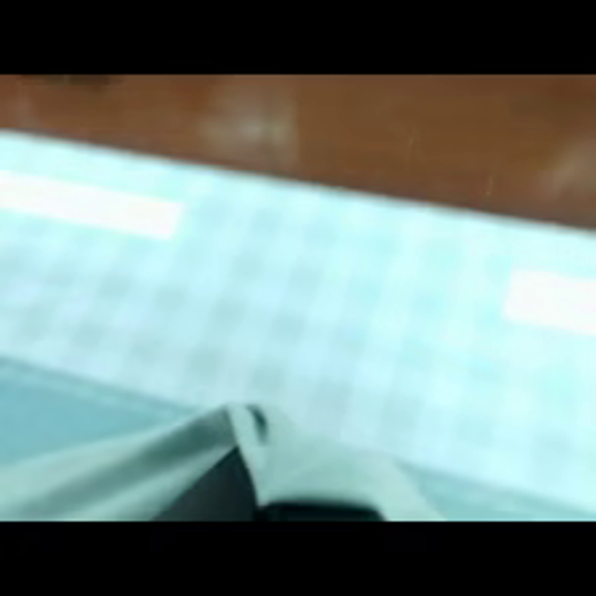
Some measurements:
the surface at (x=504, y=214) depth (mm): 785
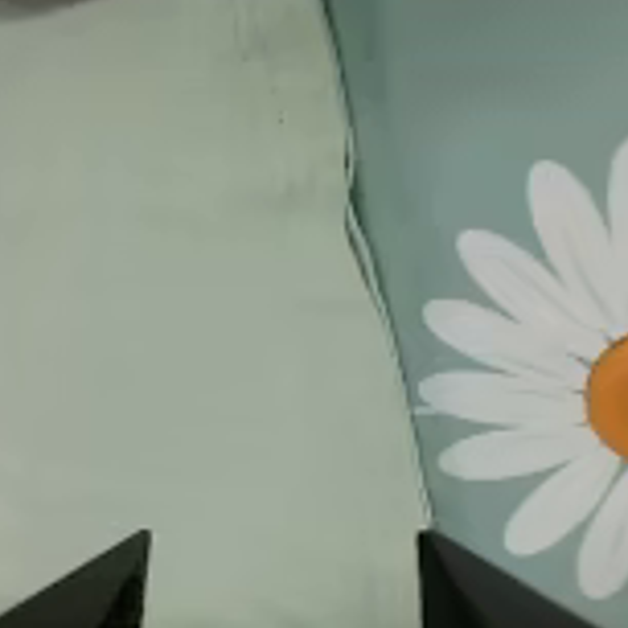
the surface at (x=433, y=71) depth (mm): 209
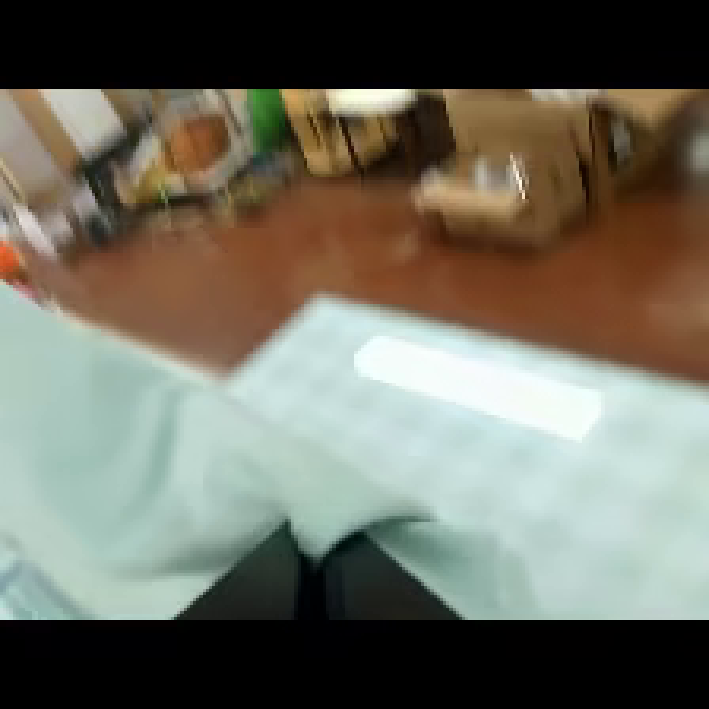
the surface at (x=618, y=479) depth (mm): 671
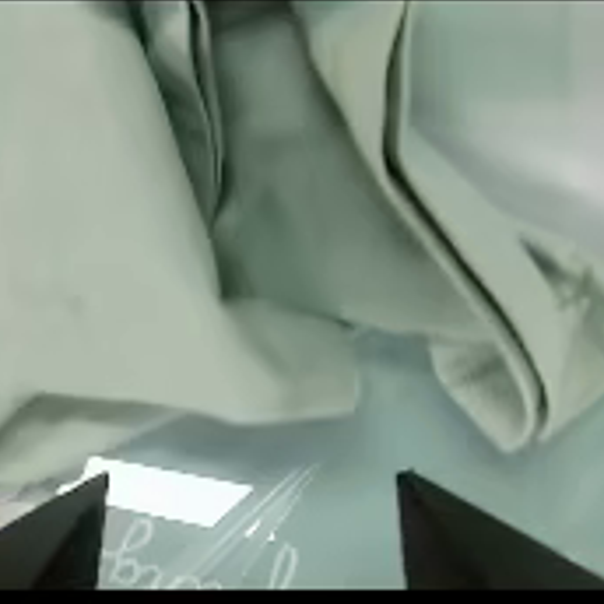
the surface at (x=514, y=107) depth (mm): 200
